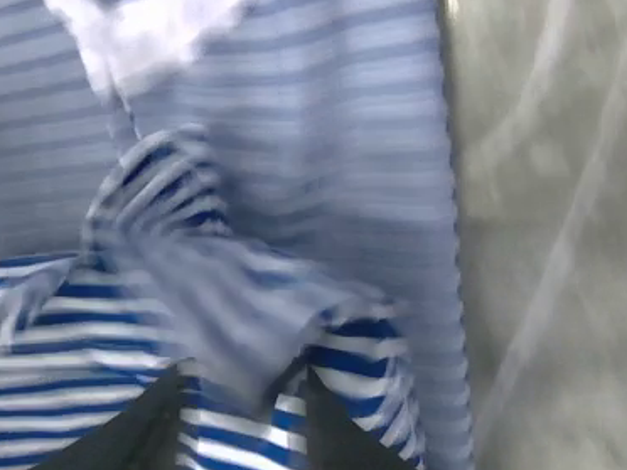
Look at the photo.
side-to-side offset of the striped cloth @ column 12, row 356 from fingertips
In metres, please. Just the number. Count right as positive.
-0.070
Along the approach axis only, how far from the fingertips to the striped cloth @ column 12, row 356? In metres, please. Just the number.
0.030
